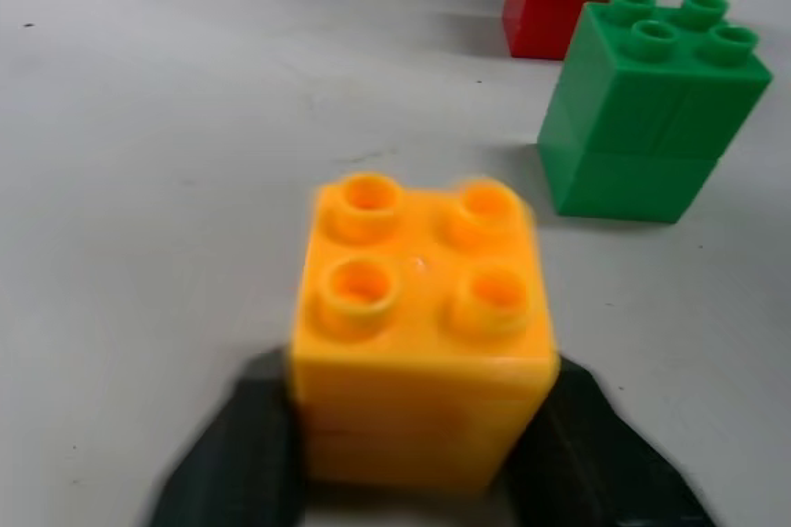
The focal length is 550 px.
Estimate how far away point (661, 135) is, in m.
0.117
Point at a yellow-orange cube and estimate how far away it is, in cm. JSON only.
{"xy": [424, 355], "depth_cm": 6.8}
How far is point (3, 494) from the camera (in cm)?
8.5
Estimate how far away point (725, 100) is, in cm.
11.1
